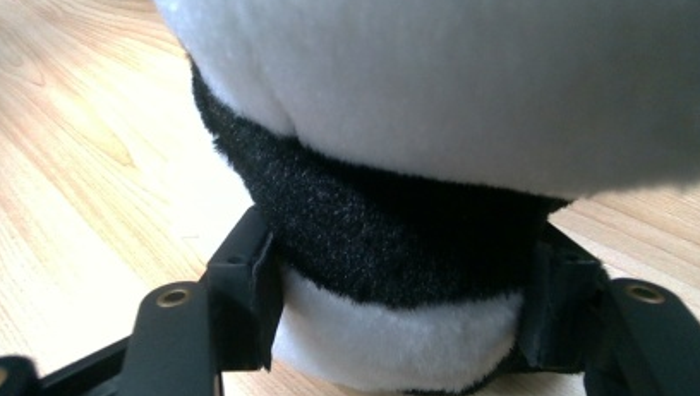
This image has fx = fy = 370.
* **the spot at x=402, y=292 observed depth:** 7.1cm.
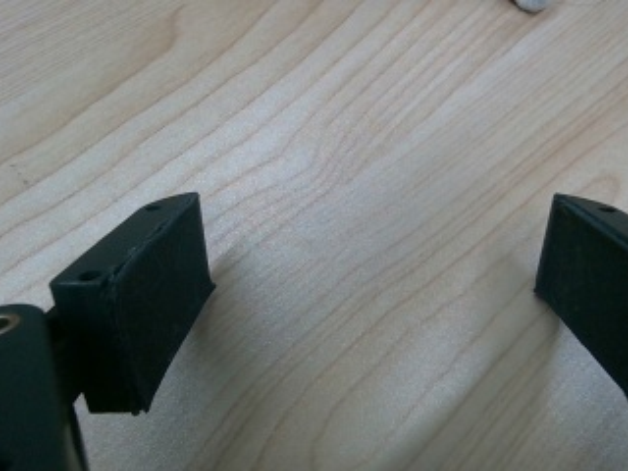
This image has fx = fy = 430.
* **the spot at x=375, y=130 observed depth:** 11.7cm.
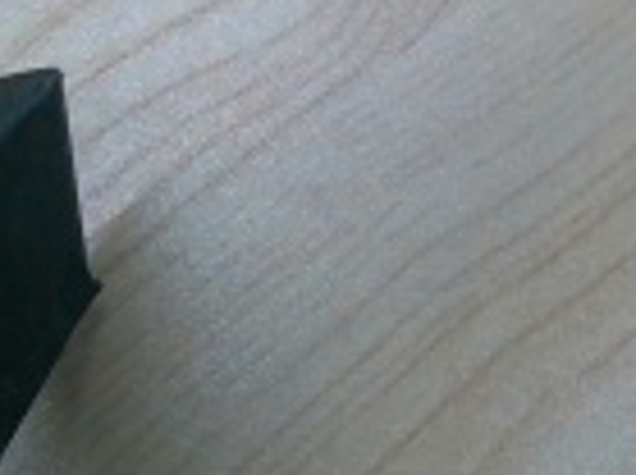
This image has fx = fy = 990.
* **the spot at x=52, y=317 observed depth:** 8.7cm.
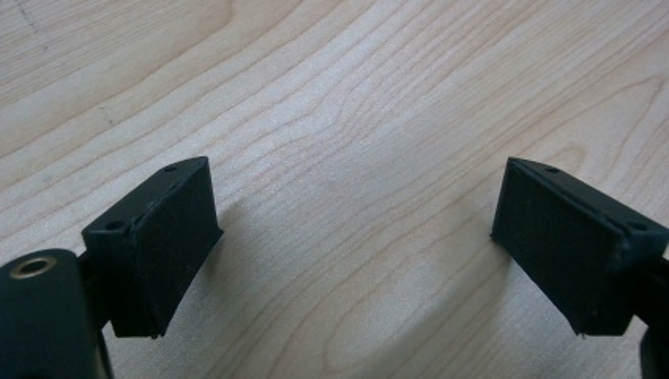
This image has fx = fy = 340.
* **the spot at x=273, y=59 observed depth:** 12.5cm.
